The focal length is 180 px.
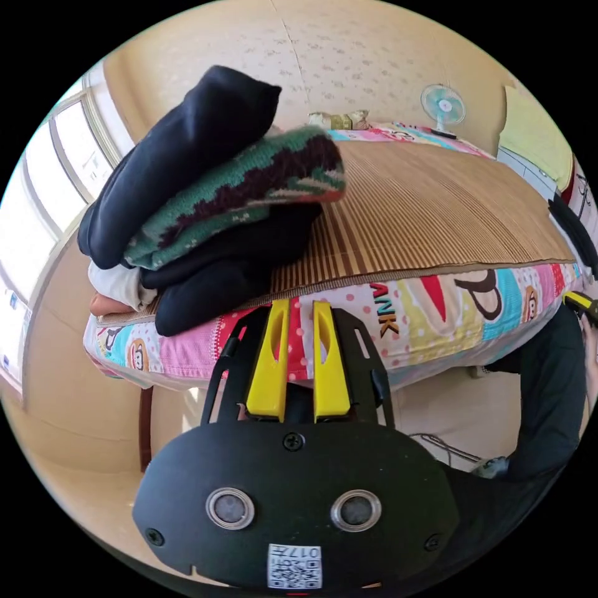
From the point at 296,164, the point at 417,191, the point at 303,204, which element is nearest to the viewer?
the point at 296,164

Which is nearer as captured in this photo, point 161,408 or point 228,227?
point 228,227

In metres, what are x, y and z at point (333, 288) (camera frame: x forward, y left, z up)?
(0.258, -0.049, 0.025)

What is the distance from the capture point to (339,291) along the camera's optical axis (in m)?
0.254

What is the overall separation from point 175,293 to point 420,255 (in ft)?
1.447

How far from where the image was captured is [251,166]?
0.442ft

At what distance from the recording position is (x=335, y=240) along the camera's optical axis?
0.305 metres

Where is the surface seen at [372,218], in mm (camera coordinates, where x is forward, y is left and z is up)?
(322, -149, 179)

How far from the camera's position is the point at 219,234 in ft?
0.805

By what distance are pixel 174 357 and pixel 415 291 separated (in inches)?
17.13

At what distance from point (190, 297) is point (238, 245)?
11.8cm

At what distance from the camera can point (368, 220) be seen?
0.321 meters

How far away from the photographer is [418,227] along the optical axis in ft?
0.949

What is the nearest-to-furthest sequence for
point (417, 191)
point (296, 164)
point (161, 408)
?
point (296, 164) → point (417, 191) → point (161, 408)

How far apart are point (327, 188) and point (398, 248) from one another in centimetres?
17.9

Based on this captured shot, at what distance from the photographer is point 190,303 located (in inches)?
10.28

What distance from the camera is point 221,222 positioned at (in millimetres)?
222

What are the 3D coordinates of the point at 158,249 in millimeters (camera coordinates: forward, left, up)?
(231, 240, 94)

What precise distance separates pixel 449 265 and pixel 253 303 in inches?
13.47

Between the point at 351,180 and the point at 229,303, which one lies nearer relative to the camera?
the point at 229,303

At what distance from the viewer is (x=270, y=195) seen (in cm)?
16.2

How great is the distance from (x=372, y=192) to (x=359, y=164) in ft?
0.871

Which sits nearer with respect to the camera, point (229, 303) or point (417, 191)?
point (229, 303)
